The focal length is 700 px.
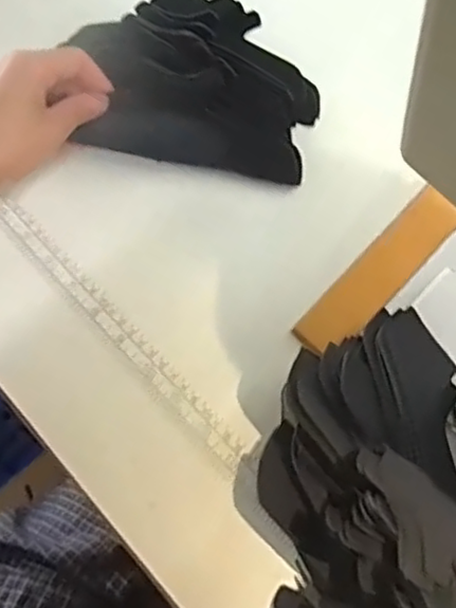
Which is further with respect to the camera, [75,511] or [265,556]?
[75,511]

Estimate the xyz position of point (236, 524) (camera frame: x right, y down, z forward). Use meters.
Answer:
(0.007, 0.122, 0.425)

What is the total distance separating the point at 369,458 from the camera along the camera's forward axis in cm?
37.1

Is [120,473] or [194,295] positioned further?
[194,295]

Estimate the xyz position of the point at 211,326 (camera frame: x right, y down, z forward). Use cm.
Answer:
(-1.0, 1.2, 46.6)

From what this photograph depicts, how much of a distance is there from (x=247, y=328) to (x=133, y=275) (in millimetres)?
85

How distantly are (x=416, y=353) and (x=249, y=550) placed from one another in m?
0.144

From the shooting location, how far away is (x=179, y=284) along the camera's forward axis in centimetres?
47.6

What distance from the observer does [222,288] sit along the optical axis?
0.473m

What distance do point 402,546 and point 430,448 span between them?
0.053 metres

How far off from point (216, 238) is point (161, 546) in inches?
7.47

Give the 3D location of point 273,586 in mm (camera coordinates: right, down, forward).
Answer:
(27, 151, 412)

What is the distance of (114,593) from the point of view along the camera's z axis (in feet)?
1.848

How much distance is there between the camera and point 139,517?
16.60 inches

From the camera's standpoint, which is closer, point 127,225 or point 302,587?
point 302,587

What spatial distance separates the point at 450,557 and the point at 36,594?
33.3 cm

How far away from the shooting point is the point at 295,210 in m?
0.486

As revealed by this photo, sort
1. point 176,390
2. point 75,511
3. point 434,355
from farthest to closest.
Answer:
point 75,511, point 176,390, point 434,355

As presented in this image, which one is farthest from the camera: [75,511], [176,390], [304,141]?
[75,511]

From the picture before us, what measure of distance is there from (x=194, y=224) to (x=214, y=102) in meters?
0.086

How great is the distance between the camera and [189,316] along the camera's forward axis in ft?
1.541

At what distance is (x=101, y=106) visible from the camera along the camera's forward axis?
1.578 ft

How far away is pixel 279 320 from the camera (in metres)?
0.464
